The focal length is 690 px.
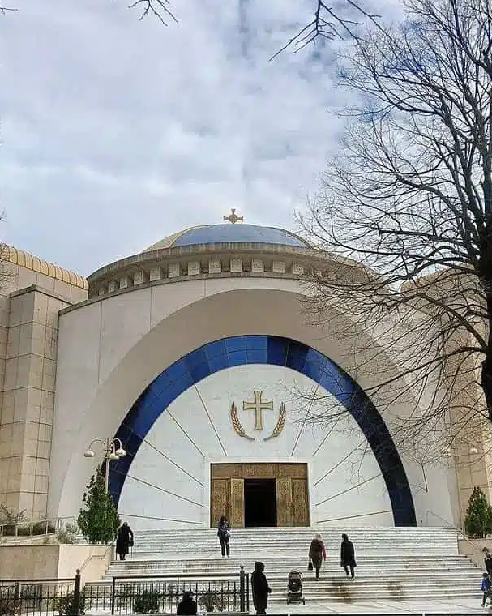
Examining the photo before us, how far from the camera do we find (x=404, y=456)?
28.2m

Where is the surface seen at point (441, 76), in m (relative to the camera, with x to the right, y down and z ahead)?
(3.27, -3.88, 11.69)

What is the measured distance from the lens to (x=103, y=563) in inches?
799

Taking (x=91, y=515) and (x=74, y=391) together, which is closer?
(x=91, y=515)

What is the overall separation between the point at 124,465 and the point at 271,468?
6041 millimetres

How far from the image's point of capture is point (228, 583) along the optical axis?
1594cm

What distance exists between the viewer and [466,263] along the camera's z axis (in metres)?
11.6

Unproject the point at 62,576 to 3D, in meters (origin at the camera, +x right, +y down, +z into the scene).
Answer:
(-4.92, 7.18, 18.42)

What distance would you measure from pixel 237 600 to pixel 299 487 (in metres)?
12.5

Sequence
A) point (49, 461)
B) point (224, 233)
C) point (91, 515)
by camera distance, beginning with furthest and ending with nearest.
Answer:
point (224, 233) → point (49, 461) → point (91, 515)

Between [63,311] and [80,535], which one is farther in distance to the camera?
[63,311]

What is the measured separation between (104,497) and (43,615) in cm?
519

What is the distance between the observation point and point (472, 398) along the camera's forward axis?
51.9ft

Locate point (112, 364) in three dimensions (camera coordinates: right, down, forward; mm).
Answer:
(-5219, 2202, 27043)

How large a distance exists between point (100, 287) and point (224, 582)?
17.8 metres

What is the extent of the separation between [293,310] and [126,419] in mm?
8275

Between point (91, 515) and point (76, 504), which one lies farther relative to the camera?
point (76, 504)

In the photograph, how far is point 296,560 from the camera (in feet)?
67.4

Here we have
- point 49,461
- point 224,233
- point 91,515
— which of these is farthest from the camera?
point 224,233

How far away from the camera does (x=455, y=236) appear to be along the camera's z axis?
1219cm

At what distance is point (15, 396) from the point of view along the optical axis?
26.8m

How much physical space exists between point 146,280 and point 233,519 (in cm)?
1052

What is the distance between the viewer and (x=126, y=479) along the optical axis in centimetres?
2814
